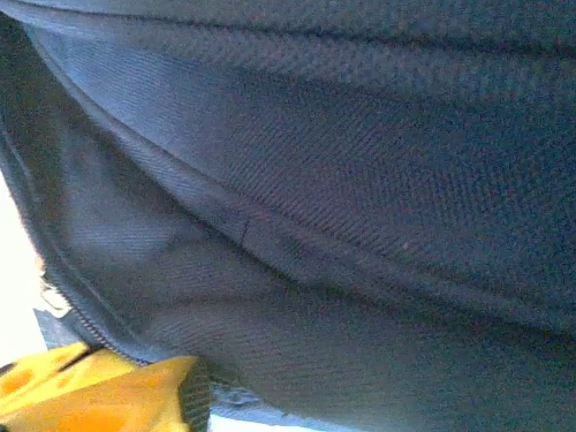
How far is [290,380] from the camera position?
85 millimetres

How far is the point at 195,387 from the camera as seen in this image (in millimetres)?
84

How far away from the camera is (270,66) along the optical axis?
0.08 meters

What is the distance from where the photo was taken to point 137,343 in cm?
11.2

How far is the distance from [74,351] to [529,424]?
130mm

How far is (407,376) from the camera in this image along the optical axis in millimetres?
73

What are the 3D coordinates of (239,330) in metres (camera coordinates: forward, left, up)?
(0.093, 0.010, -0.023)

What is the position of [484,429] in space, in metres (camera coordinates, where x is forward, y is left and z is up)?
(0.062, -0.027, -0.029)

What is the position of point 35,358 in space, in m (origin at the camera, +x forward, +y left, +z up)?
(0.151, 0.083, -0.047)

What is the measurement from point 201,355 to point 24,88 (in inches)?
3.91

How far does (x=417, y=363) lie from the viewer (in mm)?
73

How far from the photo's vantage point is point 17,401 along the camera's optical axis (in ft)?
0.44

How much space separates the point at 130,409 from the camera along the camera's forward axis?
2.75 inches

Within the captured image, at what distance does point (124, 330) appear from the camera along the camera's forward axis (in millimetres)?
114
